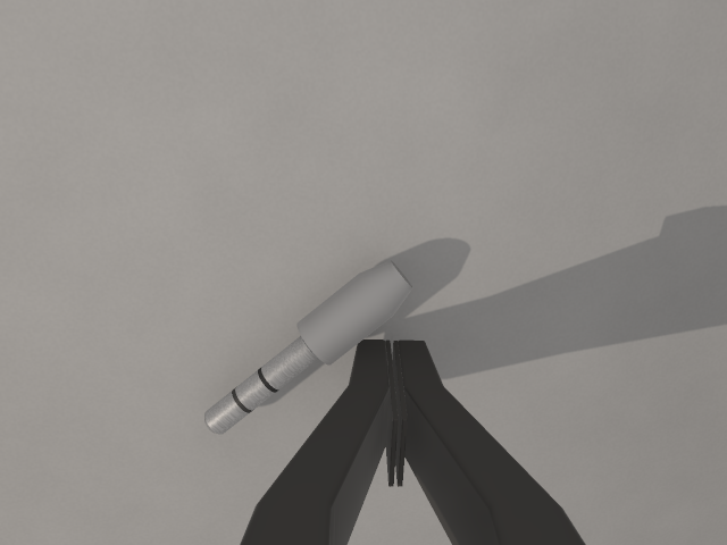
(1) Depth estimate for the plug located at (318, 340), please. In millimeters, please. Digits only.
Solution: 123
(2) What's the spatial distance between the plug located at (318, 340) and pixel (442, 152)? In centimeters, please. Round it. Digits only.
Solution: 5
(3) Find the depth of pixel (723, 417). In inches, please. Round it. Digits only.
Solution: 6
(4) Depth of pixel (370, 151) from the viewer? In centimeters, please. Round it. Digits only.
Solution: 12
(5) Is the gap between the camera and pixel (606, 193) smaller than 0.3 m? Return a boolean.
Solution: true
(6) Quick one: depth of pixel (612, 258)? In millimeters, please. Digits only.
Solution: 140
